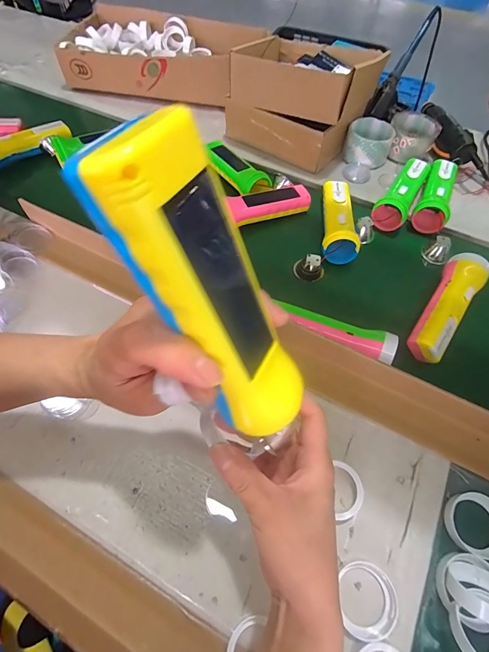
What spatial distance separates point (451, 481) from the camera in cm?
33.4

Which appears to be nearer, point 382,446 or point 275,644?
point 275,644

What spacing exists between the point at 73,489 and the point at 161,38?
931 mm

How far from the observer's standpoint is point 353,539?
1.036ft

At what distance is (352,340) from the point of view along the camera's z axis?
1.249 feet

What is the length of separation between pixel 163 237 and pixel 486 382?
0.503 metres

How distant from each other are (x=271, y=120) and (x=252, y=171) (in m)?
0.118

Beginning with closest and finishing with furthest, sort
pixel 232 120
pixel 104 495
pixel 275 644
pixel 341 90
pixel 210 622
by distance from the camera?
pixel 275 644
pixel 210 622
pixel 104 495
pixel 341 90
pixel 232 120

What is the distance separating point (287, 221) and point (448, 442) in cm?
38.5

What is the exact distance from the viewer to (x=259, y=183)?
0.538m

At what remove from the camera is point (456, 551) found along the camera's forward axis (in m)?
0.306

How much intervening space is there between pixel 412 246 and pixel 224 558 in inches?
19.58

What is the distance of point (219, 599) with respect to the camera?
0.292 m

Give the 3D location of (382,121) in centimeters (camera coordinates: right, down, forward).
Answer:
(25.4, -37.5, 59.9)

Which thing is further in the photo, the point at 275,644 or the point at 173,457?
the point at 173,457

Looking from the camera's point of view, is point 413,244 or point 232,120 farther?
point 232,120

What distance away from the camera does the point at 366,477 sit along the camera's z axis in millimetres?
339

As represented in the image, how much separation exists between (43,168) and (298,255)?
1.666ft

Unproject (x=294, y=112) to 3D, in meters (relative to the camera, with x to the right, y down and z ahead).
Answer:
(0.081, -0.345, 0.526)

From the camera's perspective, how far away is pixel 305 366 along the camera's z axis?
0.385 metres

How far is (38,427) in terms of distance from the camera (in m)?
0.362

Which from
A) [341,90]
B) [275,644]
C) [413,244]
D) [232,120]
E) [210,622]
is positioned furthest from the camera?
[232,120]

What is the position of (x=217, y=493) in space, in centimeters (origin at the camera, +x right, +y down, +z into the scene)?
(-2.8, 17.1, 33.2)
